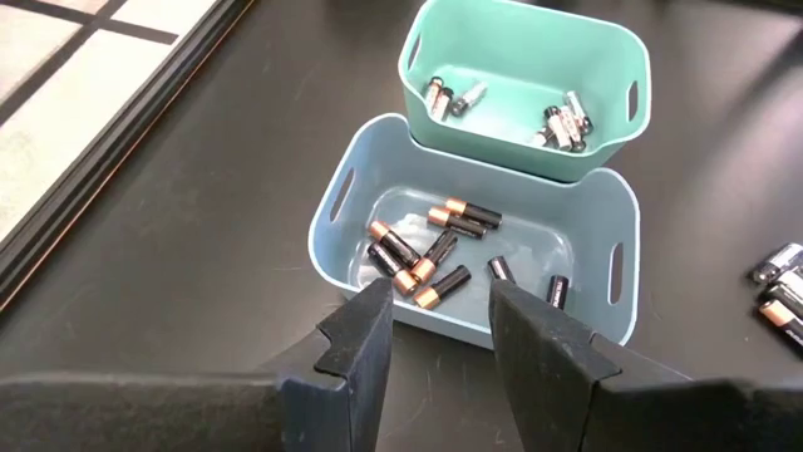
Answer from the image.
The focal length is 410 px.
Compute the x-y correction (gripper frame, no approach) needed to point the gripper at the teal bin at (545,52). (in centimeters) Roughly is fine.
13 cm to the right, 8 cm up
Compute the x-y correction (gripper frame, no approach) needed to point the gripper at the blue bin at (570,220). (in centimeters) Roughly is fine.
12 cm to the right, 5 cm down
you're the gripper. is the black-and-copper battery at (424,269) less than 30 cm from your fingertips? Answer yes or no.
yes
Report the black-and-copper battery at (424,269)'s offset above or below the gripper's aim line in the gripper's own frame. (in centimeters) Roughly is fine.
8 cm down
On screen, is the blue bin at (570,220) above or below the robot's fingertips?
above
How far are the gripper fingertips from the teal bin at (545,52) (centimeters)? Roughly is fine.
37 cm
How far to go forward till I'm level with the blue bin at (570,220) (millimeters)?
214 mm
